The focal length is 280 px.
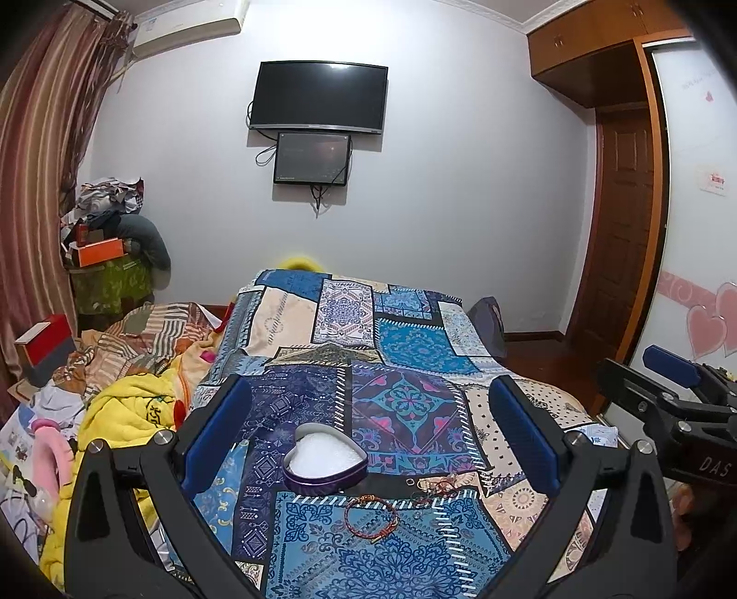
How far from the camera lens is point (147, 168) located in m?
1.233

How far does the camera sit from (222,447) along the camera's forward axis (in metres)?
0.080

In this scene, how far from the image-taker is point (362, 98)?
1.269 m

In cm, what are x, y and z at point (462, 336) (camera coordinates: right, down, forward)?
(29.3, 12.5, 85.8)

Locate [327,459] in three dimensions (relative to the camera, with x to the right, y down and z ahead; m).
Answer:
(-0.051, 0.194, 0.296)

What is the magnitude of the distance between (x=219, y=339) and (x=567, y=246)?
2325 millimetres

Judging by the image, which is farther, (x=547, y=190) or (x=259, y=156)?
(x=547, y=190)

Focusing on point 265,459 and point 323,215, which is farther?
point 323,215

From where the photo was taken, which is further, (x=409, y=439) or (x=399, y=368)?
(x=399, y=368)

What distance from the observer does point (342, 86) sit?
48.38 inches

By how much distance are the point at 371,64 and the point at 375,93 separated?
0.667 ft

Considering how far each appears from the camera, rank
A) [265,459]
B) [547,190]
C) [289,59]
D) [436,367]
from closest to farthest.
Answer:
[265,459] < [436,367] < [289,59] < [547,190]

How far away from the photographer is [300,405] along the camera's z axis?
0.398 meters

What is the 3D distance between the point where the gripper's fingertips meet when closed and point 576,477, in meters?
0.100

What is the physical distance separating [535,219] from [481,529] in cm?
198.9

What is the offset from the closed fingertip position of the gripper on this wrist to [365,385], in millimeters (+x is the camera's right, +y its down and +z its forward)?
(-7, 113, 327)

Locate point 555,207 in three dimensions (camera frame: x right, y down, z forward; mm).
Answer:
(1368, -659, 1692)

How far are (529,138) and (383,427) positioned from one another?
2.015m

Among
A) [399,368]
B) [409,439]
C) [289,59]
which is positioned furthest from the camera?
[289,59]

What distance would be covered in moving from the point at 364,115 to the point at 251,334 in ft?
4.209

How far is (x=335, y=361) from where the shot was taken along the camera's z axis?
0.517 metres

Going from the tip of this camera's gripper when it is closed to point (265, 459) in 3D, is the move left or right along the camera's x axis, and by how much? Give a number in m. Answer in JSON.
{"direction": "left", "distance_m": 0.134}

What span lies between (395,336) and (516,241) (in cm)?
140.5

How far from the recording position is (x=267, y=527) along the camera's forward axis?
21.3cm

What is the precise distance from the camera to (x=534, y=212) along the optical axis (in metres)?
1.685

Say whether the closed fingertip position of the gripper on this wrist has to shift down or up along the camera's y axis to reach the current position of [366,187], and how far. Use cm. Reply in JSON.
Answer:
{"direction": "up", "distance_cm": 64.8}

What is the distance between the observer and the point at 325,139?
4.334 ft
